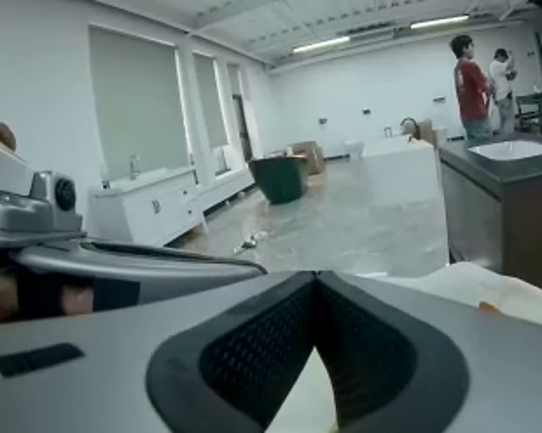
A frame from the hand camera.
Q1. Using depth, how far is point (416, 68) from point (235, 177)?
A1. 13.0 ft

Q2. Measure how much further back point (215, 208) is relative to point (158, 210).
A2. 5.5 ft

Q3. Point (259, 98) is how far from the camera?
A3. 15.8 ft

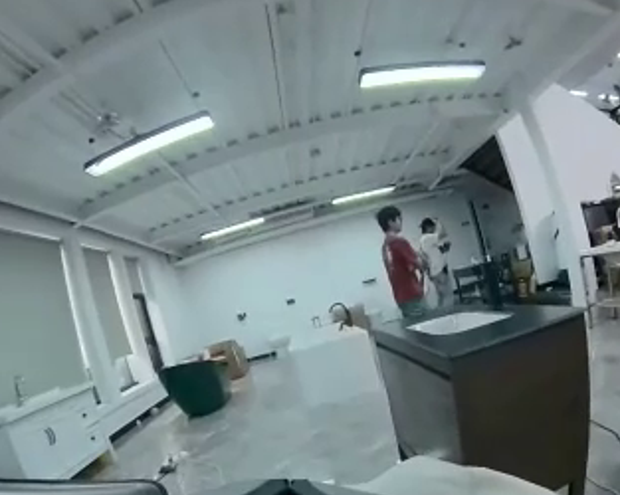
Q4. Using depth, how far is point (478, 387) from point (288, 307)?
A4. 14.7 ft

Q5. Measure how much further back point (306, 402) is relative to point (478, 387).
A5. 6.1 ft

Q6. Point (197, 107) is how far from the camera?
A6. 8.7 ft

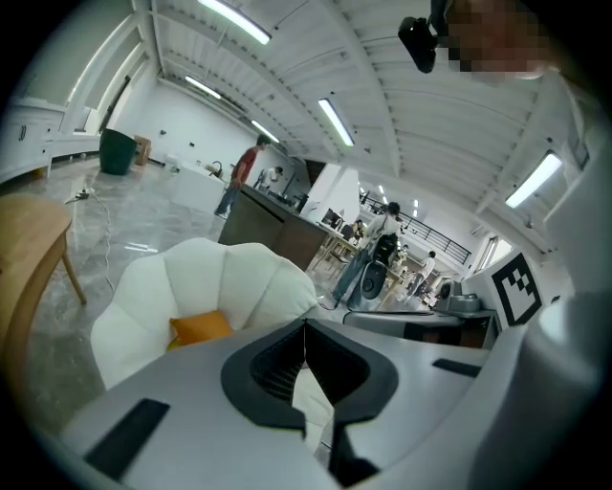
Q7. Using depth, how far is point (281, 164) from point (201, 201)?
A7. 12.3 ft

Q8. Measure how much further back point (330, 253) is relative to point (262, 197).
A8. 5.4 ft

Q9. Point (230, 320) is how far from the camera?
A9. 1.7 ft

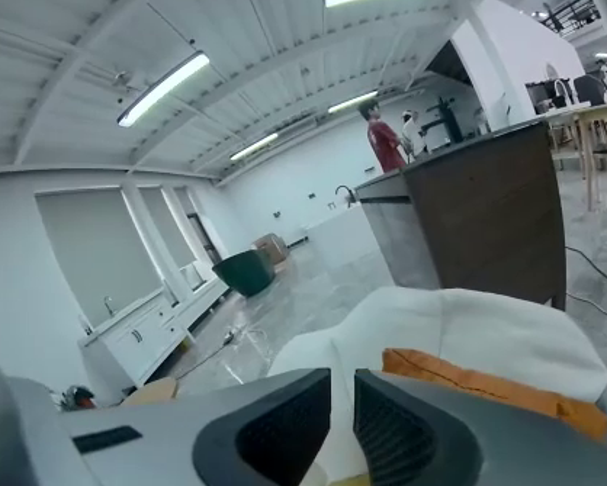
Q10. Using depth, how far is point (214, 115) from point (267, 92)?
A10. 3.2 ft

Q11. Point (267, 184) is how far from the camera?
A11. 17.5 ft

